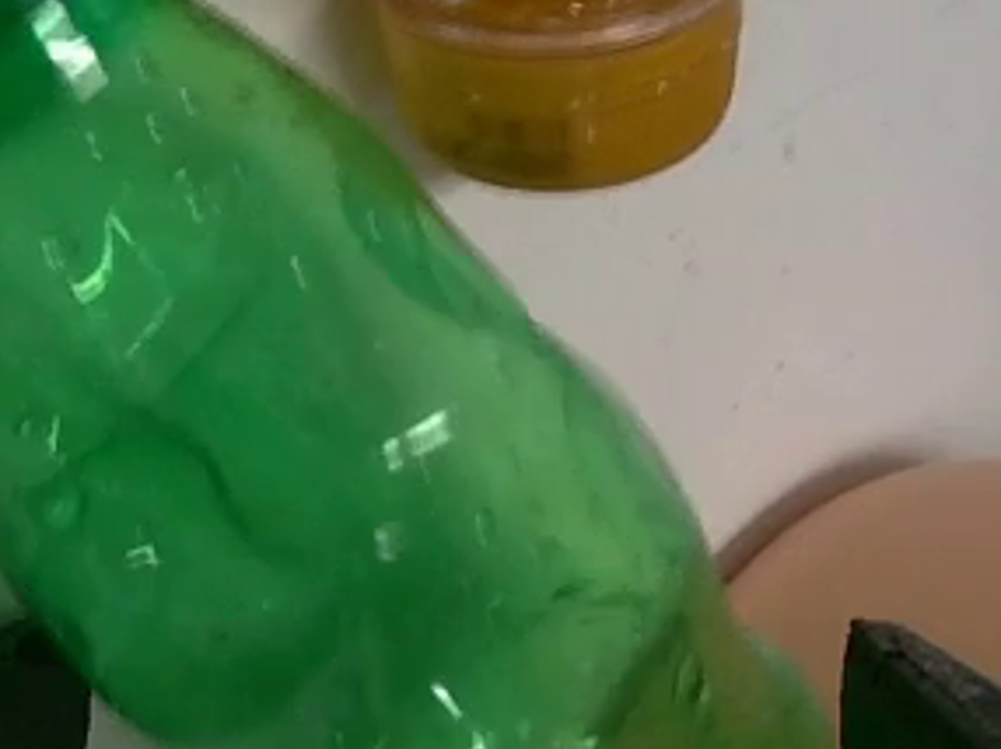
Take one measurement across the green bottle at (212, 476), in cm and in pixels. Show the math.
Actual size: about 5.1 cm
Edge pixels: (44, 621), (474, 252)
Size in pixels = sqrt((474 - 44)^2 + (621 - 252)^2) = 567 px
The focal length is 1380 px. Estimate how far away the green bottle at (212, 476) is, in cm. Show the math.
Depth = focal length * actual size / size in pixels = 1380 * 5.1 / 567 = 12.4 cm
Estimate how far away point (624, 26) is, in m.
0.14
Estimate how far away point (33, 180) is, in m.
0.11
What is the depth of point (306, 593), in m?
0.12
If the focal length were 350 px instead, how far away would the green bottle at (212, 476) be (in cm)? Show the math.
Depth = focal length * actual size / size in pixels = 350 * 5.1 / 567 = 3.1 cm
